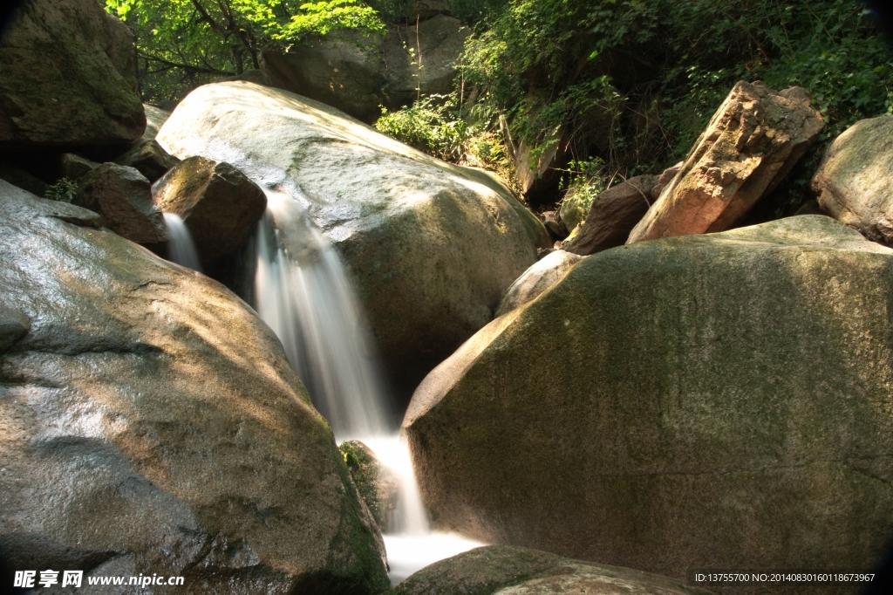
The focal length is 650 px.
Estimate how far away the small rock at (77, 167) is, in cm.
485.5
